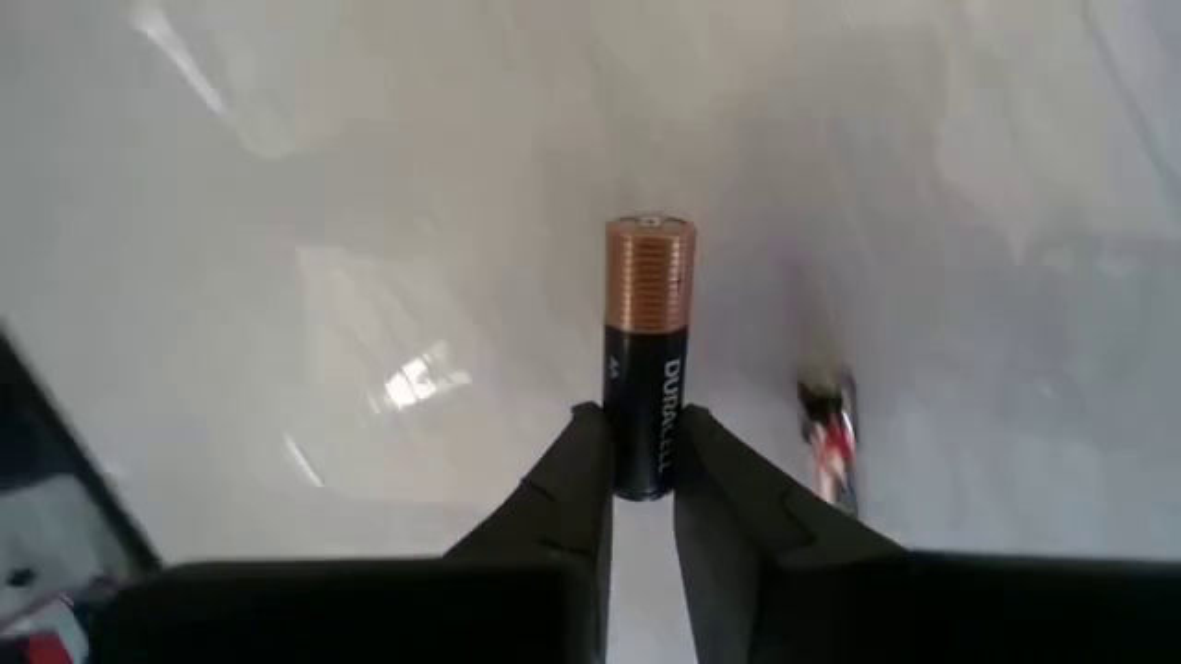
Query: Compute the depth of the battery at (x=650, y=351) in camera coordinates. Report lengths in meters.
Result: 0.093m
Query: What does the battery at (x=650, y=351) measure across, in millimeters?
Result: 13mm
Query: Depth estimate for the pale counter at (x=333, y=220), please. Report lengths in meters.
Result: 0.157m
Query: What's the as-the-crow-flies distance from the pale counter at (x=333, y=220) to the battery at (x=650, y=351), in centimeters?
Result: 10.5cm
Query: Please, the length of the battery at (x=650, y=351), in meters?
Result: 0.046m
